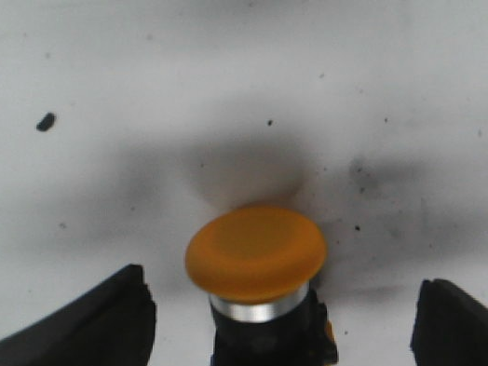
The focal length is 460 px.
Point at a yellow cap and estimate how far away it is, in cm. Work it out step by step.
Pixel: (253, 255)
Endpoints: (195, 283), (316, 226)
Span in pixels = √((316 - 195)² + (283 - 226)²) = 134 px
Physical span ≈ 3.6 cm
Depth = focal length × physical span / span in pixels = 460 × 3.6 / 134 = 12.4 cm
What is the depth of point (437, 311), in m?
0.101
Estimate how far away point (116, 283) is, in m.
0.101
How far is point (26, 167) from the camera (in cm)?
12.9
